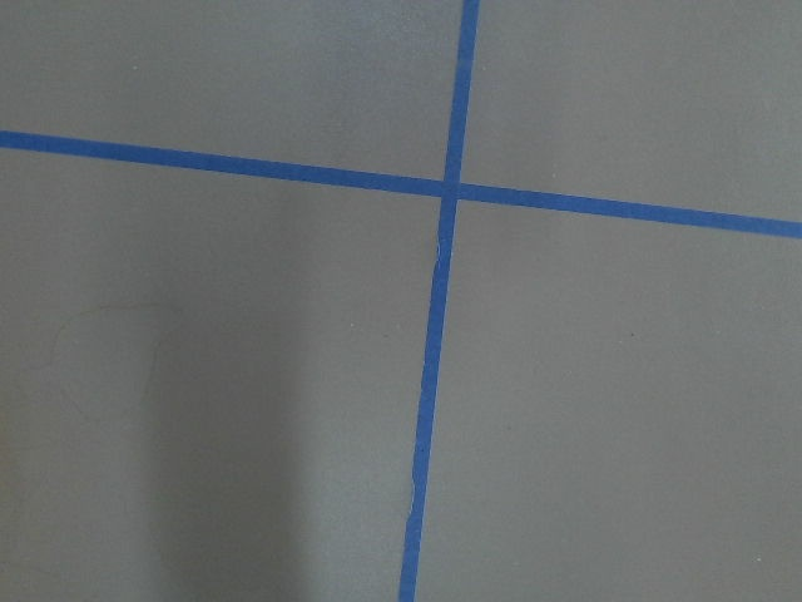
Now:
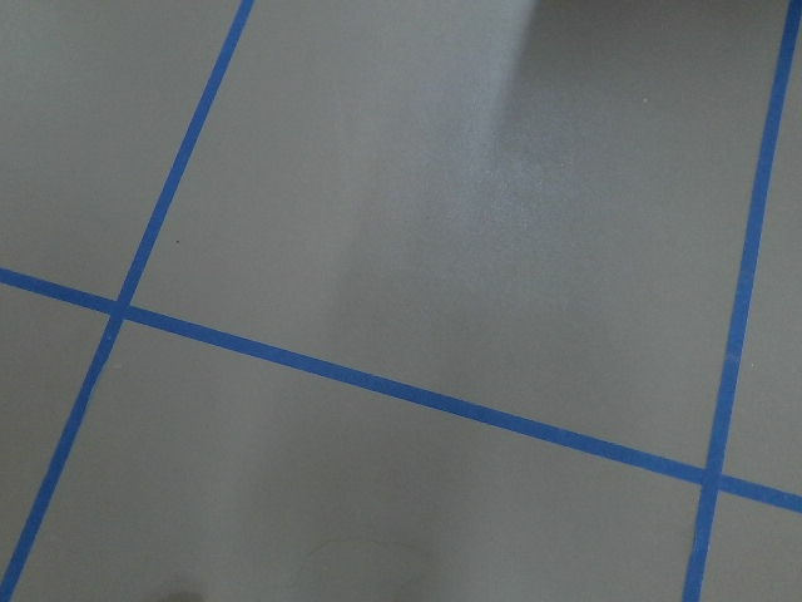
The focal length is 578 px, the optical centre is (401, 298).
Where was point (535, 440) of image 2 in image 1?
[274, 181]
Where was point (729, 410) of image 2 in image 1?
[465, 120]
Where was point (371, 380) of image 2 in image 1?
[89, 147]
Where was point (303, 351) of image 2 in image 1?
[7, 128]
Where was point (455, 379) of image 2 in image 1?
[180, 131]
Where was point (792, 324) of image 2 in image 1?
[524, 19]
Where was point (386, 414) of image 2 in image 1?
[112, 180]
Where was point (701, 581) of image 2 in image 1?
[448, 287]
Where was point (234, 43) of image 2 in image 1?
out of view
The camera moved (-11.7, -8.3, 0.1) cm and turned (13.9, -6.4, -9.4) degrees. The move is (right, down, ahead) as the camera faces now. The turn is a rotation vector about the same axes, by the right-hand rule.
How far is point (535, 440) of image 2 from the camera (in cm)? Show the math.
In image 1: (274, 181)
Lens distortion: small
Without the rotation = (274, 181) rotated by (-13.9, 6.4, 9.4) degrees = (351, 310)
Parallax in x = 351 - 535 = -184 px
Pixels from centre = 351 - 401 = -50 px
Depth = (focal length * move right - pixels from centre * move ahead) / parallax = (578 * (-11.7) - (-50) * 0.1) / (-184) = (-6762.6 - (-5)) / (-184) = -6757.6 / (-184) = 36.7 cm
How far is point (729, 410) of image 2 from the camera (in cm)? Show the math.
In image 1: (465, 120)
Lens distortion: small
Without the rotation = (465, 120) rotated by (-13.9, 6.4, 9.4) degrees = (544, 281)
Parallax in x = 544 - 729 = -185 px
Pixels from centre = 544 - 401 = 143 px
Depth = (focal length * move right - pixels from centre * move ahead) / parallax = (578 * (-11.7) - 143 * 0.1) / (-185) = (-6762.6 - 14.3) / (-185) = -6776.9 / (-185) = 36.6 cm
